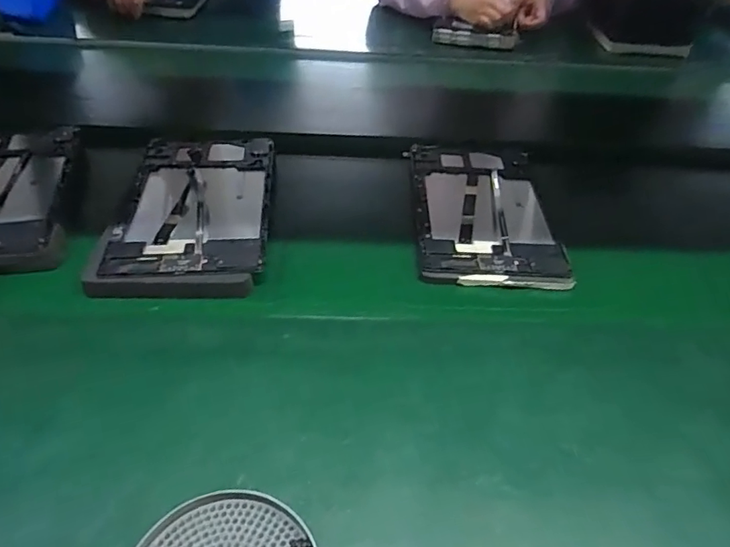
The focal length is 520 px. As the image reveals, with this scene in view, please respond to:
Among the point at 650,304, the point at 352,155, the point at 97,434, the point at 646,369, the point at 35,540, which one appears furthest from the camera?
the point at 352,155

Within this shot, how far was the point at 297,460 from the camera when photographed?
0.365 metres

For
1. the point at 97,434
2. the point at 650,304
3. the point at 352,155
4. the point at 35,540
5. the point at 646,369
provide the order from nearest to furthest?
1. the point at 35,540
2. the point at 97,434
3. the point at 646,369
4. the point at 650,304
5. the point at 352,155

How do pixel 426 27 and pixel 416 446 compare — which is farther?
pixel 426 27

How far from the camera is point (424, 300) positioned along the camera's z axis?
492 millimetres

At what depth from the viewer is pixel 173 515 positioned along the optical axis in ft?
1.060

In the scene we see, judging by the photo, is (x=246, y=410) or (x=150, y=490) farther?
(x=246, y=410)

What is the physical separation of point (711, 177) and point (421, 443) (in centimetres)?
56.6

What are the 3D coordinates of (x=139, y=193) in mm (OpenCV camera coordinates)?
(-242, -86, 555)

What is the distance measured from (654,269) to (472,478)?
0.316m

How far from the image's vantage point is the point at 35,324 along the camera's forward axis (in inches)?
17.87

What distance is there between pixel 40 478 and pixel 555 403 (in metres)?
0.376

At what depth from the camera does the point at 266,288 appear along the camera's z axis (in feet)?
1.622

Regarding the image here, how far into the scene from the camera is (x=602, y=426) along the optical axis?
0.393 metres

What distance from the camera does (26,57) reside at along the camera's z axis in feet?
2.841

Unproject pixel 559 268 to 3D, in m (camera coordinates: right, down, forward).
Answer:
(0.194, -0.005, 0.512)

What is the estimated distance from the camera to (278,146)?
691 mm

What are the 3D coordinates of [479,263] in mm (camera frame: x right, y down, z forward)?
(114, -10, 513)

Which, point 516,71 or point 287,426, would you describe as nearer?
point 287,426

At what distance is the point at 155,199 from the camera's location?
57.0cm

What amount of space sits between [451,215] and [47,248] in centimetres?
40.7

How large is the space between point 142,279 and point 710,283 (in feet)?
1.795

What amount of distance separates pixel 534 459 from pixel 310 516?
0.163 m
